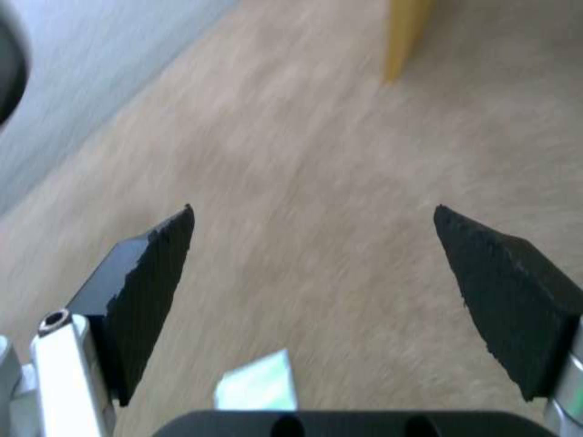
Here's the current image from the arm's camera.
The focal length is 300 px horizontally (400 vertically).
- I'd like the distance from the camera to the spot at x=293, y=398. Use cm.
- 32.1 centimeters.
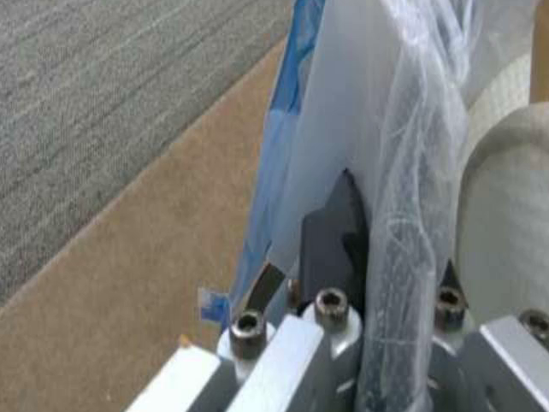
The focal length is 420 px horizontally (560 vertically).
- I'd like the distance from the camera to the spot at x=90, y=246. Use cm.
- 57.2 centimeters.
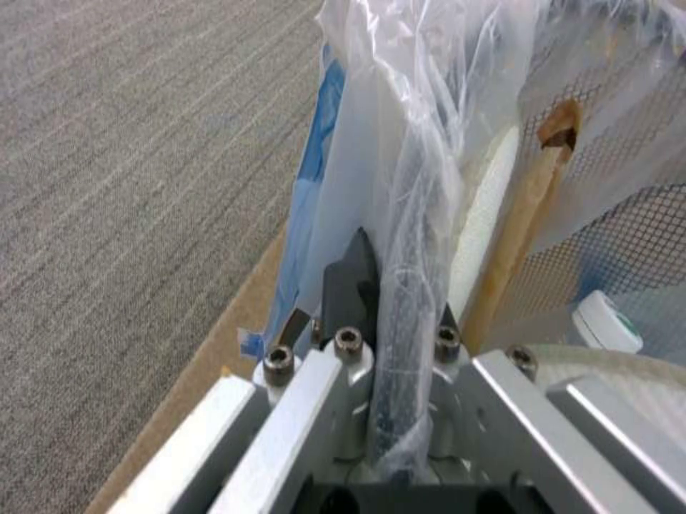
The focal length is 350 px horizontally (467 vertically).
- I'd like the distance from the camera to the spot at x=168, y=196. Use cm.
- 59.3 centimeters.
